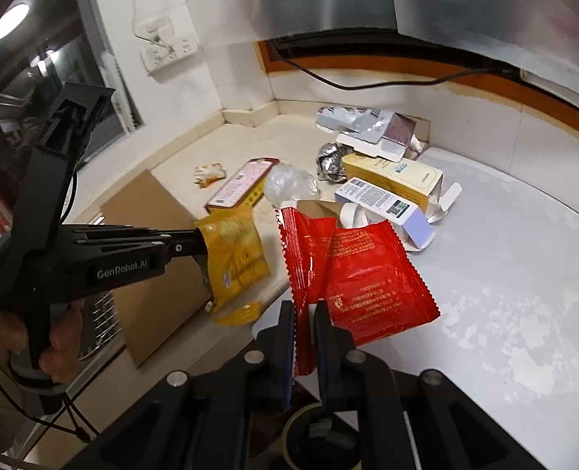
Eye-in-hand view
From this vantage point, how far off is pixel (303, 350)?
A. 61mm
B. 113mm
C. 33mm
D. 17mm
B
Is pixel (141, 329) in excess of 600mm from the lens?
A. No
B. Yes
A
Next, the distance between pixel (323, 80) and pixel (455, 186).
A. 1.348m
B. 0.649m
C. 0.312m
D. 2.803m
C
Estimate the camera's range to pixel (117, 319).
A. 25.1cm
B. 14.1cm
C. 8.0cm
A
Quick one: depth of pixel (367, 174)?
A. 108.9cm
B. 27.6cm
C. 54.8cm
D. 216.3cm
B
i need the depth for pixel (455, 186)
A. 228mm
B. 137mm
A
